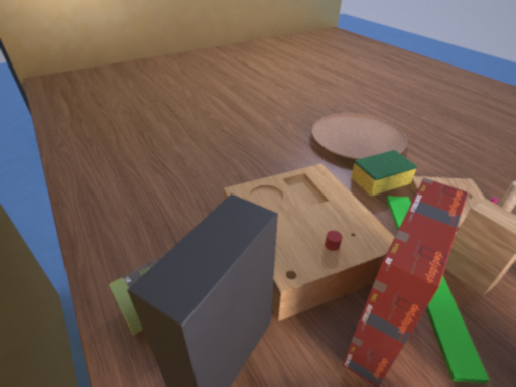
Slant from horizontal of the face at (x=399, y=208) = 0 degrees
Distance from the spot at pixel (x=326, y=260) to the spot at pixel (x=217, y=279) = 19.5 cm
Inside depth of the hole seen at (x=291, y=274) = 1.5 cm
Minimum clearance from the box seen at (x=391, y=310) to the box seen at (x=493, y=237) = 8.0 cm
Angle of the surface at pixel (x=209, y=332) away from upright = 0 degrees
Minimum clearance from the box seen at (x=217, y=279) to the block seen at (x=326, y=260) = 0.9 cm
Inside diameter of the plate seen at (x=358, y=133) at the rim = 18.9 cm
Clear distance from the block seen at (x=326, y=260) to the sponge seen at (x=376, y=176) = 7.4 cm
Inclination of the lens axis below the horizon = 40 degrees
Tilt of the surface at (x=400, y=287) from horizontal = 90 degrees
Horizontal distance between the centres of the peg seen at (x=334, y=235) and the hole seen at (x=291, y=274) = 6.9 cm
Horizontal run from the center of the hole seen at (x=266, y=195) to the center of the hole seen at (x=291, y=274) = 13.8 cm
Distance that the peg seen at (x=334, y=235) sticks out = 1.6 cm
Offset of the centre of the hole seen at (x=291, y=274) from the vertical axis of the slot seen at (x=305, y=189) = 15.4 cm
